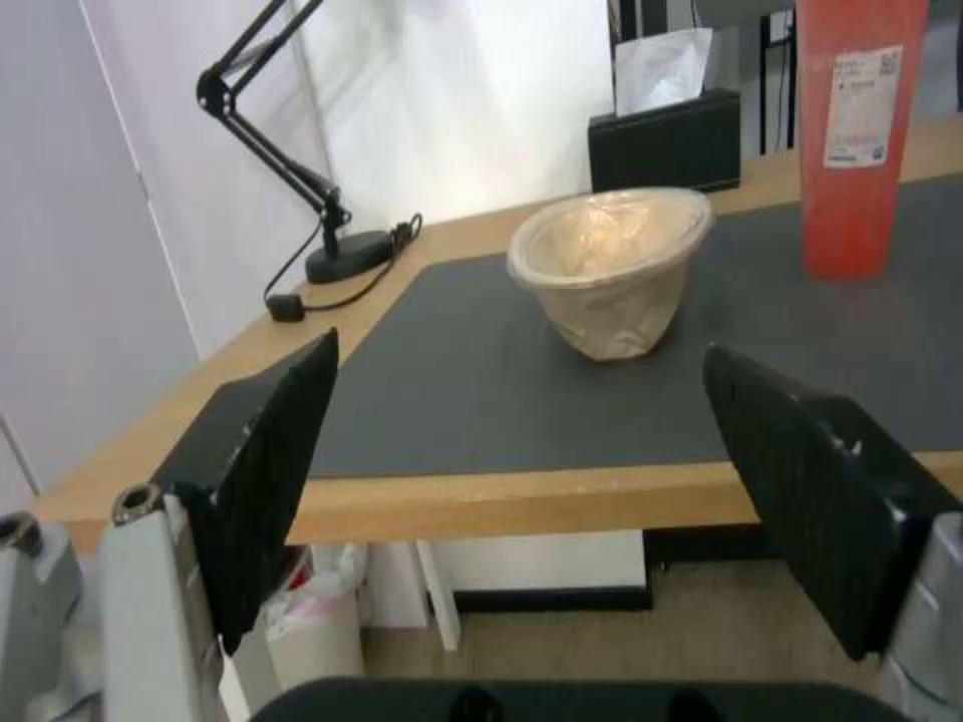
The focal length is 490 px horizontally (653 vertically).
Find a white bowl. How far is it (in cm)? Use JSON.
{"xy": [633, 284], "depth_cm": 29.9}
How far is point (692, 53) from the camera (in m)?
0.676
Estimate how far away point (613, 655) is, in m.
1.104
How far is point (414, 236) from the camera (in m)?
0.854
